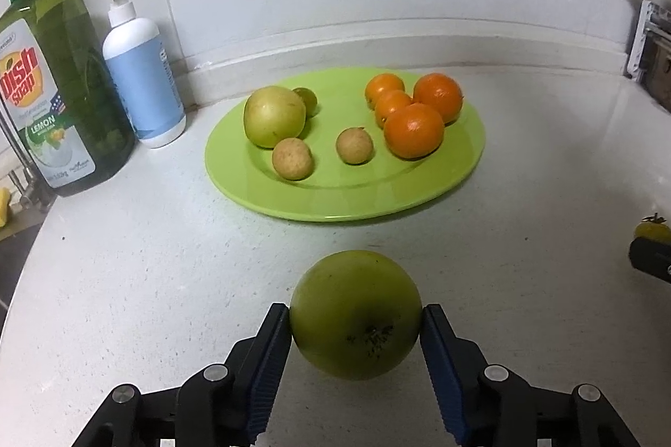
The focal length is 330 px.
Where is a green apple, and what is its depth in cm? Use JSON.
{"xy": [354, 304], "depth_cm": 10.1}
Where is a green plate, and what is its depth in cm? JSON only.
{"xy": [339, 192], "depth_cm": 20.3}
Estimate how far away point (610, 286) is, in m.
0.152
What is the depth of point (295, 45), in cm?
33.3
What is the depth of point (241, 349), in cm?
9.1
